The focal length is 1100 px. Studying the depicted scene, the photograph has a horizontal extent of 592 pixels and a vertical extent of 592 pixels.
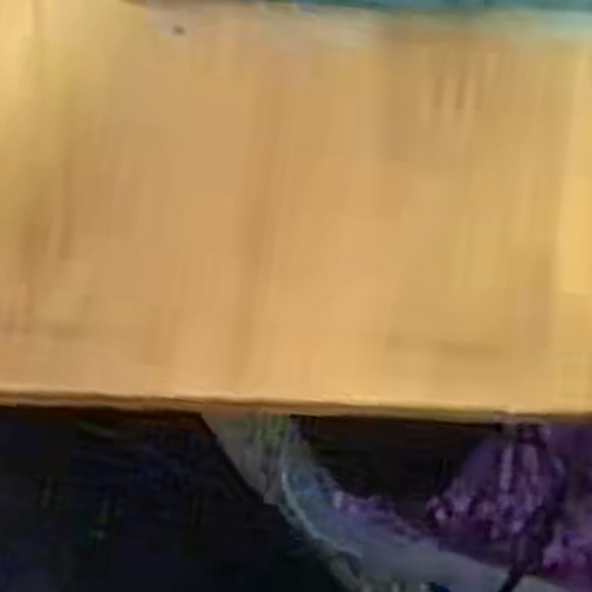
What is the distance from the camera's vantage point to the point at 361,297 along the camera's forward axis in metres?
0.29

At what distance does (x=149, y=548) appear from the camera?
48.6cm

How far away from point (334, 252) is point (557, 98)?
0.08 m

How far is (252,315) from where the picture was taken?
28.9 cm

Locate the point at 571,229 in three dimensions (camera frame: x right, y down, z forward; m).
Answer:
(0.074, -0.018, 0.289)

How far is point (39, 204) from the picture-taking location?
0.30 m

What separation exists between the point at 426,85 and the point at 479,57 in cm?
1.7

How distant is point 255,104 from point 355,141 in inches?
1.16

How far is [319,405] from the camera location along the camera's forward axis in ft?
0.95

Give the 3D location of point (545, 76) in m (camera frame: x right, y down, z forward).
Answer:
(0.070, -0.061, 0.299)

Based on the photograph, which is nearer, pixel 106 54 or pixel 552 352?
pixel 552 352

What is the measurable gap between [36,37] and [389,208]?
112mm

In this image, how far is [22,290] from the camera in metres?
0.30

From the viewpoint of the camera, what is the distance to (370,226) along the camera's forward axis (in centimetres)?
29.3

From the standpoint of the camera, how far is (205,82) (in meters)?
0.30

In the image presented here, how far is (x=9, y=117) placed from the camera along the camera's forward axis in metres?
0.31

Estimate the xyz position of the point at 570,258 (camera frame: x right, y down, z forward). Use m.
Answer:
(0.073, -0.010, 0.286)

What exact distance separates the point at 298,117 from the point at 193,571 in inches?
10.32
